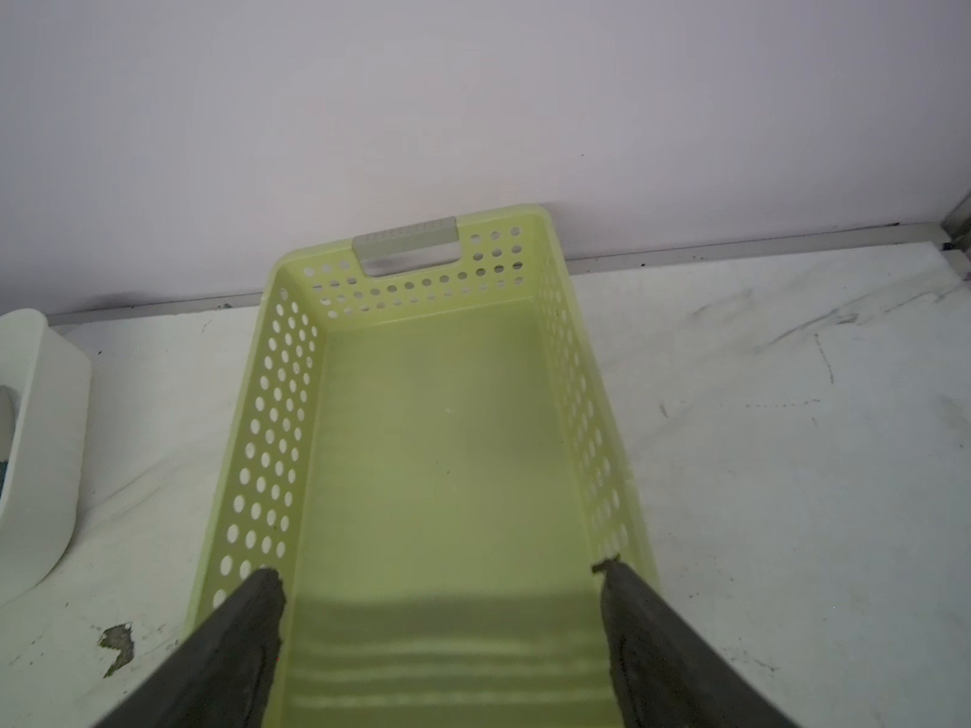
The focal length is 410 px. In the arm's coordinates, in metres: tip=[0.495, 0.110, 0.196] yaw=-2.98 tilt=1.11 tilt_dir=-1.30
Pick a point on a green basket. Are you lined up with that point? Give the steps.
Green basket: at (273, 404)
Spot straight below the gripper: (497, 636)
Gap right in the image ≈ -0.133 m
Gap up in the image ≈ 0.123 m
Image right, in the arm's axes = (cos(yaw), sin(yaw)) = (cos(-2.98), sin(-2.98)) = (-0.987, -0.161)
Image up, in the arm's axes = (-sin(yaw), cos(yaw)) = (0.161, -0.987)
Move = gap right * image right + gap up * image up = -0.133 * (-0.987, -0.161) + 0.123 * (0.161, -0.987) = (0.151, -0.100) m
New position = tip + move = (0.495, 0.110) + (0.151, -0.100) = (0.646, 0.010) m
Length of the move = sqrt(0.151^2 + (-0.100)^2) = 0.181 m
Lined up (within 0.02 m)? 0.181 >= 0.02, so no
